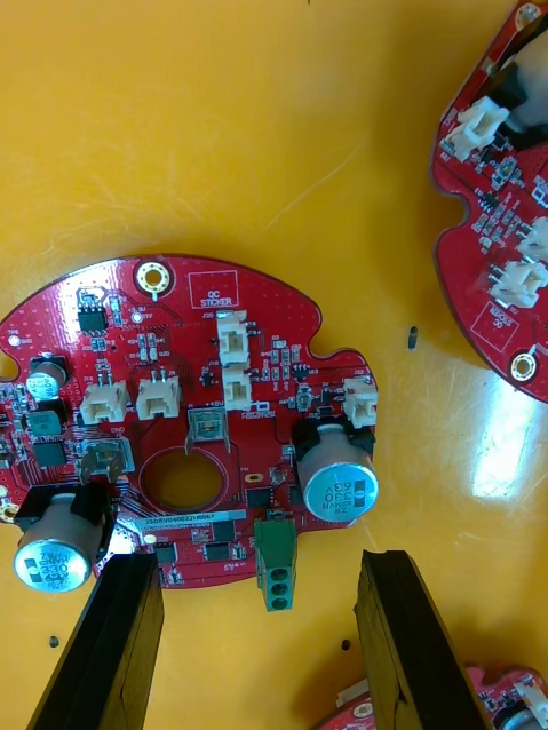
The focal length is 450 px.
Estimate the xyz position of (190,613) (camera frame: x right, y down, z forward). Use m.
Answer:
(-0.024, 0.071, 0.129)

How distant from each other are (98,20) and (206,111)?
0.026 m

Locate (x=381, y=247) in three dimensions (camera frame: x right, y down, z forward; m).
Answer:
(0.025, -0.027, 0.104)

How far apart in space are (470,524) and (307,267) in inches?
3.42

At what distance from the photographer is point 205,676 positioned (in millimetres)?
136

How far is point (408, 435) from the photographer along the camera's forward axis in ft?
0.389

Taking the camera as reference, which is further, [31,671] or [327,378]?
[31,671]

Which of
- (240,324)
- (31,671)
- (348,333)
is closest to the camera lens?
(240,324)

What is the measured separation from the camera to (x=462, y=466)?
12.3cm

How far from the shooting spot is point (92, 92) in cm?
8.9

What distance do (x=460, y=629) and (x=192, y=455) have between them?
102 mm

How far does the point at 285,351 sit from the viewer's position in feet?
0.310

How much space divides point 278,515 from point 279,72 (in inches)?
4.00

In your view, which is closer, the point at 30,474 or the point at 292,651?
the point at 30,474

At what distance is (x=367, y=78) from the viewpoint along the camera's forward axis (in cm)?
9.3

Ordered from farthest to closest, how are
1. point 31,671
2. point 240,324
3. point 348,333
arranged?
point 31,671, point 348,333, point 240,324

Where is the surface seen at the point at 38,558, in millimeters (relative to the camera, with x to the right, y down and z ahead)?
(-49, 40, 92)

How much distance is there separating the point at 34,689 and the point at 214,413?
0.351 ft

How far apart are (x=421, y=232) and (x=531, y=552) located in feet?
0.327

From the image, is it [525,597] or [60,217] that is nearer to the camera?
[60,217]

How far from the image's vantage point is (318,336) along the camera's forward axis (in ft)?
0.356

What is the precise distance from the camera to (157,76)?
0.293 ft

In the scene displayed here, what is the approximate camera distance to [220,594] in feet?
0.419
